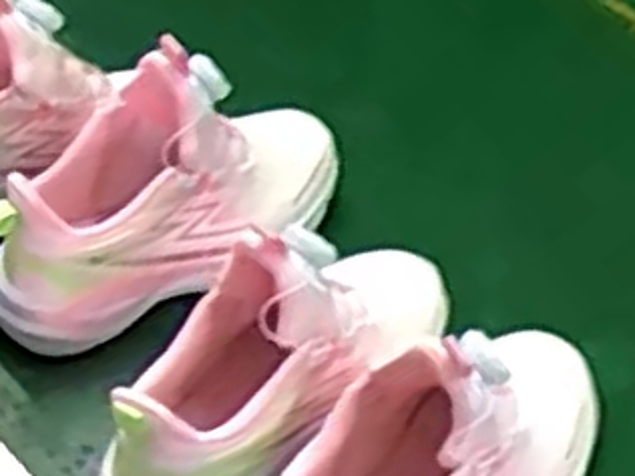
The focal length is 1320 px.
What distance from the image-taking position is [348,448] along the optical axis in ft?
2.136

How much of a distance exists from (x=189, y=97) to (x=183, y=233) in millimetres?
81

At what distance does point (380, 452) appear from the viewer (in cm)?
67.9

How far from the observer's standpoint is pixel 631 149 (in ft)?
4.281

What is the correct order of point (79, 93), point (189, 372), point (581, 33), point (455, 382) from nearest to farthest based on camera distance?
1. point (455, 382)
2. point (189, 372)
3. point (79, 93)
4. point (581, 33)

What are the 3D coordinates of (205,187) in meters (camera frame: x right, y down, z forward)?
(-0.064, -0.029, 0.761)

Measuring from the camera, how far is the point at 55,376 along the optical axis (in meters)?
0.751

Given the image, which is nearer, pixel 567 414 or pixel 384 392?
pixel 384 392

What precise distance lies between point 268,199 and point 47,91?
0.492ft

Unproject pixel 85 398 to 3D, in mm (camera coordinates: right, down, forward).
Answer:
(-132, 92, 744)

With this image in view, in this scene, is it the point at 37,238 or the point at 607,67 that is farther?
the point at 607,67

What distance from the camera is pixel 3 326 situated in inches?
29.48

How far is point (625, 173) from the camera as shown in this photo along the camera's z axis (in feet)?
4.338

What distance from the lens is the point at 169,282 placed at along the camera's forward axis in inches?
30.21

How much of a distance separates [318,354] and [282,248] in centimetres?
6.2

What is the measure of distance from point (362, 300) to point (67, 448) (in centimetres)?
18.2

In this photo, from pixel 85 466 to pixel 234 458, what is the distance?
4.02 inches

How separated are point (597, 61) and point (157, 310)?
62.4 centimetres

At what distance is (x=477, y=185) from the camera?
1278 millimetres

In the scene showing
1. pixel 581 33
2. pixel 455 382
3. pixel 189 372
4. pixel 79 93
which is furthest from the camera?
pixel 581 33

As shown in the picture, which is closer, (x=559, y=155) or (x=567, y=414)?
(x=567, y=414)

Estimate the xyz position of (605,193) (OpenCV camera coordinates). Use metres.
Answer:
(0.276, -0.043, 1.331)

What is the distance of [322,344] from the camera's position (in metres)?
0.660
